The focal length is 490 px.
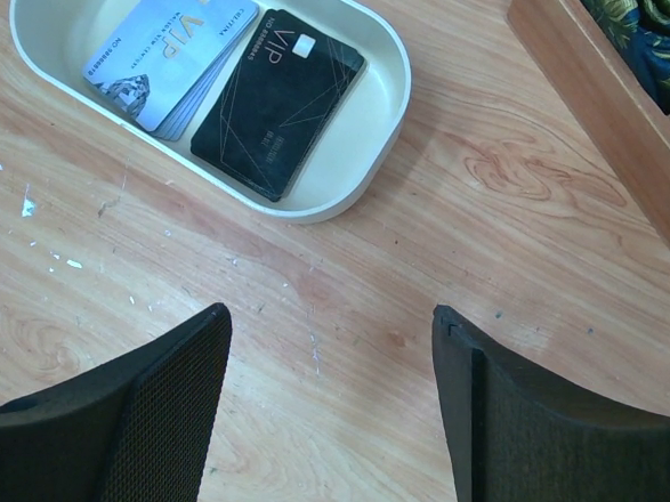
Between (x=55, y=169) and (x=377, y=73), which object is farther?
(x=55, y=169)

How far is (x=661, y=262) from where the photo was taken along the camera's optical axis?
9.40 inches

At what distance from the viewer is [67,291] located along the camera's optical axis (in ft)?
0.875

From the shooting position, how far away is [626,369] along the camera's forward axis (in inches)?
9.34

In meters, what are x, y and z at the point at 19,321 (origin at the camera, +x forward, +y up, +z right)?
(0.268, -0.038, -0.170)

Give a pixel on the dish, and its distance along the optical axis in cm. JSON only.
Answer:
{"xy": [385, 103], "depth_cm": 25.0}

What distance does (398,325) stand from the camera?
0.249 meters

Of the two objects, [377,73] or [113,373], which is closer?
[113,373]

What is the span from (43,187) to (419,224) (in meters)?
0.205

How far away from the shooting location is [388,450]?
0.246 m

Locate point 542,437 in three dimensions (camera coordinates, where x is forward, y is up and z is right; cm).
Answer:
(6.3, -2.4, 2.7)

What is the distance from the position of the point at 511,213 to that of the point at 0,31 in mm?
300

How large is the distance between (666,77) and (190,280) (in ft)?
0.776

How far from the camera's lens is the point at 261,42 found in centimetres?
25.4

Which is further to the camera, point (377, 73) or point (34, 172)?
point (34, 172)

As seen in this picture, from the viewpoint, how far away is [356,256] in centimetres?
25.3

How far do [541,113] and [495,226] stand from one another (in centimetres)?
6.3

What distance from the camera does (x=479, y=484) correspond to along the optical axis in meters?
0.093
